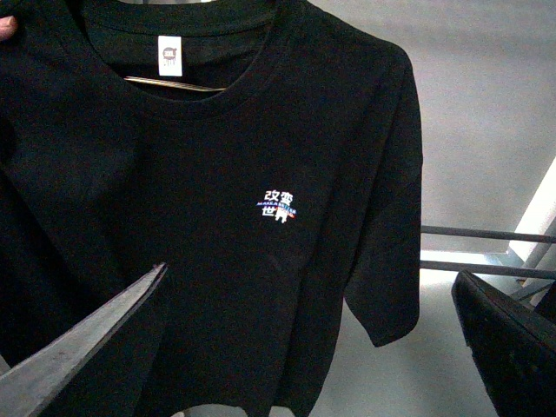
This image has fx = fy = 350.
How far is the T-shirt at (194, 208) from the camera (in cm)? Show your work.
Real span ≈ 36.7 cm
Opposite edges: (29, 208), (420, 208)
Span in pixels = 420 − 29 = 391 px
Distance from the camera = focal length × real span / span in pixels = 350 × 36.7 / 391 = 32.9 cm
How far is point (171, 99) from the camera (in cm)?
27.5
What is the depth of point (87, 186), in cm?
28.1
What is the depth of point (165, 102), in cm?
25.4
